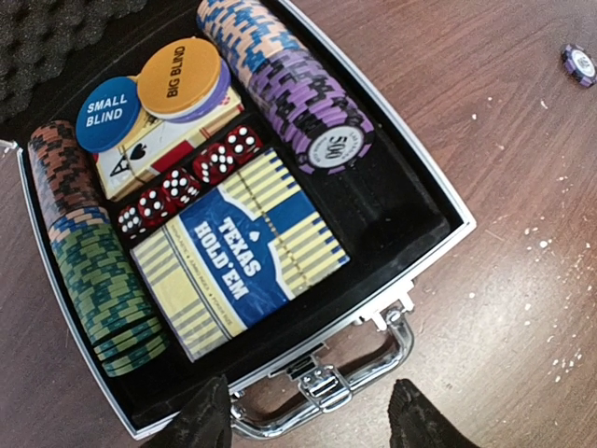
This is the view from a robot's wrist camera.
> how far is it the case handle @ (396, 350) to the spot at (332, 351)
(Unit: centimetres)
About 3.4 cm, straight-line.
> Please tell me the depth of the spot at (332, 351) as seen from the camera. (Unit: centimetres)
Roughly 15.8 cm from the viewpoint.
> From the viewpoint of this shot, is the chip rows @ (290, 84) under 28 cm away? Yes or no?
yes
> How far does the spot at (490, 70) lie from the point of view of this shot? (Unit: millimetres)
That's 173 mm.
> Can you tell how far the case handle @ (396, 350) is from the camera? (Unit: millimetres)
About 143 mm.
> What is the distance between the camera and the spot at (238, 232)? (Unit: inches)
That's 5.6 in.
